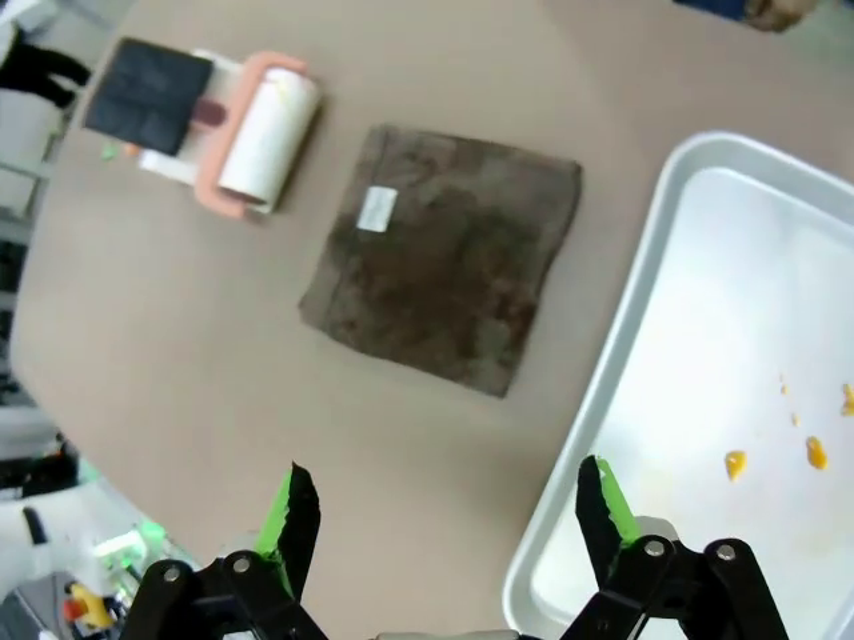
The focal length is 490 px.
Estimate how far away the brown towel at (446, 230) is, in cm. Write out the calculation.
Real size ≈ 16.3 cm
Endpoints: (399, 361), (480, 141)
Apparent size = sqrt((480 - 399)^2 + (361 - 141)^2) = 234 px
Depth = focal length * real size / apparent size = 490 * 16.3 / 234 = 34.1 cm
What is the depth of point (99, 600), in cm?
58.9
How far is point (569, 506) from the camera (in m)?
0.287
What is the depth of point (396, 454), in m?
0.335
